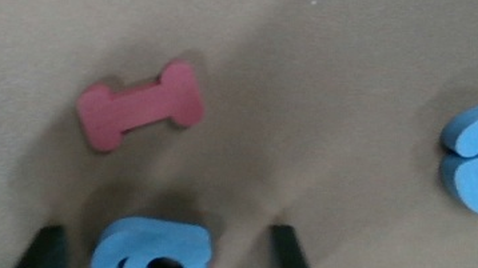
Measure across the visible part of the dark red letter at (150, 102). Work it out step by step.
Real size ≈ 3.3 cm
Opposite edges: (81, 124), (198, 88)
Size in pixels = sqrt((198 - 81)^2 + (124 - 88)^2) = 122 px
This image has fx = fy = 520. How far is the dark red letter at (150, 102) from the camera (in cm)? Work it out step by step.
Distance from the camera = focal length * real size / size in pixels = 520 * 3.3 / 122 = 14.1 cm
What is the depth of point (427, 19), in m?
0.143
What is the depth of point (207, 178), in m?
0.149
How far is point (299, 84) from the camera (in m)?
0.145
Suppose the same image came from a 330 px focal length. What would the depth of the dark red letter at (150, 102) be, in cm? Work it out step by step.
Distance from the camera = focal length * real size / size in pixels = 330 * 3.3 / 122 = 8.9 cm
